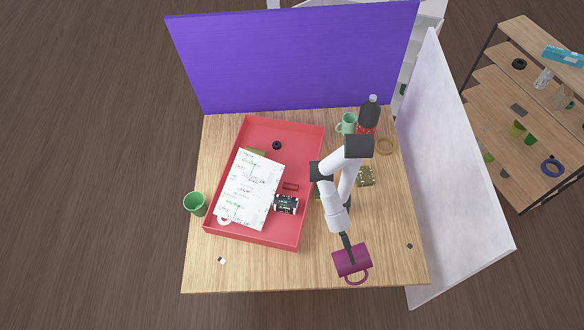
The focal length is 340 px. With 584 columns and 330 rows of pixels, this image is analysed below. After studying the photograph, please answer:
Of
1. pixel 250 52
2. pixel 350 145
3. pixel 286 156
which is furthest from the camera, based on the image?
pixel 286 156

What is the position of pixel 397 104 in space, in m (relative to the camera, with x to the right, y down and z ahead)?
(0.798, -0.460, 2.573)

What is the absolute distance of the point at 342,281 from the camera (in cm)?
132.3

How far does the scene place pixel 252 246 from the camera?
141.3 cm

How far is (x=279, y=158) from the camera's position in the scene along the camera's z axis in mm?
1625

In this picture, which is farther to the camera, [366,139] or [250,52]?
[250,52]

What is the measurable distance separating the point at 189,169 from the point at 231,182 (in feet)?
3.508

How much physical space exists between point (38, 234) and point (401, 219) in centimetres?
222.9

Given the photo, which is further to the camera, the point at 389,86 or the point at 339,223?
the point at 389,86

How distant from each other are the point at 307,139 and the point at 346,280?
78.9cm

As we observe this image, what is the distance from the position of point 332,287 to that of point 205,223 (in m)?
0.575

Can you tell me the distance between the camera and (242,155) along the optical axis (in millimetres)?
1445

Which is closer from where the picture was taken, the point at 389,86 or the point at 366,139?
the point at 366,139

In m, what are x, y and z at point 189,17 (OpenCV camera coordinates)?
(-0.399, -0.576, 1.328)

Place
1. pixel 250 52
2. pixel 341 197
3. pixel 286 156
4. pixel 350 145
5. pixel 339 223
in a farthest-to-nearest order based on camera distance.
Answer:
1. pixel 286 156
2. pixel 250 52
3. pixel 341 197
4. pixel 339 223
5. pixel 350 145

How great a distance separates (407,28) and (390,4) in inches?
5.71

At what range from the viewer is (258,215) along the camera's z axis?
1423mm

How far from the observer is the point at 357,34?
1416 millimetres

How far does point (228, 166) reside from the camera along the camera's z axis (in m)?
1.570

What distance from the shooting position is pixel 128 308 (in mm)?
1926

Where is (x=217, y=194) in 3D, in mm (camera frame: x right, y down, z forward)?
(-325, 129, 1497)

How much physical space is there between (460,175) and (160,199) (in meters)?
1.839

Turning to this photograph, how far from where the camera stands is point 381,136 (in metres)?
1.664
